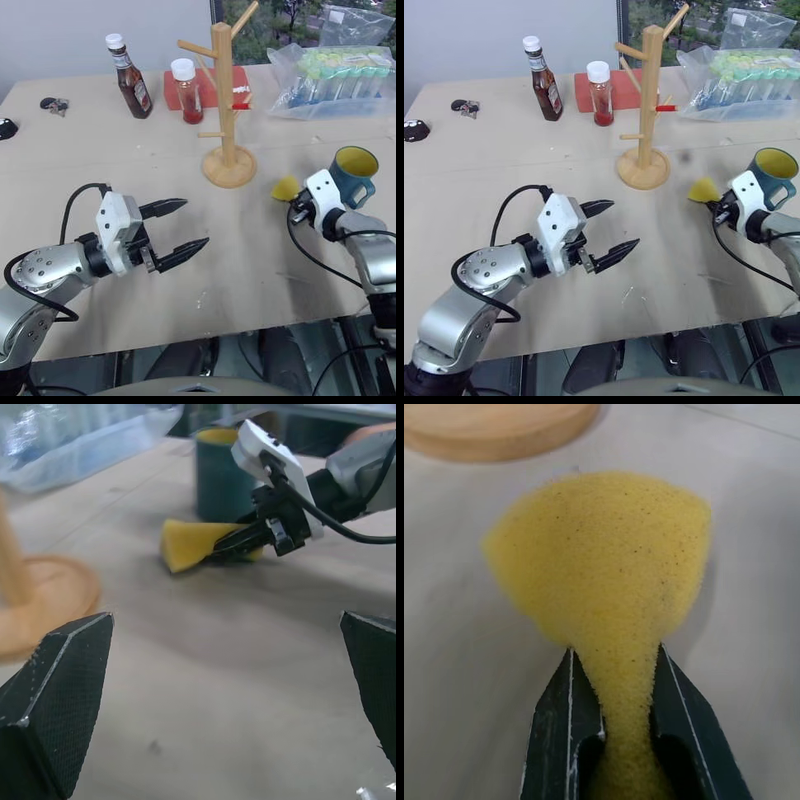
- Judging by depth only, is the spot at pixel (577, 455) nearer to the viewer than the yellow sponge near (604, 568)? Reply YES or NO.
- NO
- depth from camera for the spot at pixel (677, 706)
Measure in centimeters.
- 6.4 cm
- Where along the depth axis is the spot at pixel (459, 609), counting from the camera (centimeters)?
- 10.4 cm
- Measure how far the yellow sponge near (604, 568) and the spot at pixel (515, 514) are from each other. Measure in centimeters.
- 4.1 cm
